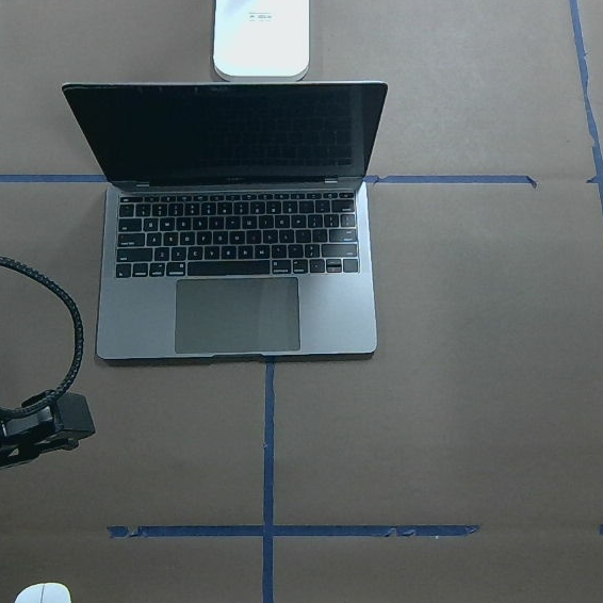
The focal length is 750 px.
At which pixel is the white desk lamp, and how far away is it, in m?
(261, 9), 0.961 m
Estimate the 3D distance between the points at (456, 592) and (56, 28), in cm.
82.4
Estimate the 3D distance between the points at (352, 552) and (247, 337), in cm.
24.6
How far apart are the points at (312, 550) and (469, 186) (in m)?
0.452
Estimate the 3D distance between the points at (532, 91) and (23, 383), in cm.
70.3
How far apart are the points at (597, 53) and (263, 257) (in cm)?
51.9
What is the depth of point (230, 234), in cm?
85.9
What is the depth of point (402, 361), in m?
0.820
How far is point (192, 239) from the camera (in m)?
0.857
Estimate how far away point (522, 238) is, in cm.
87.3
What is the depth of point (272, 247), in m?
0.856
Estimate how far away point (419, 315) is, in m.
0.840
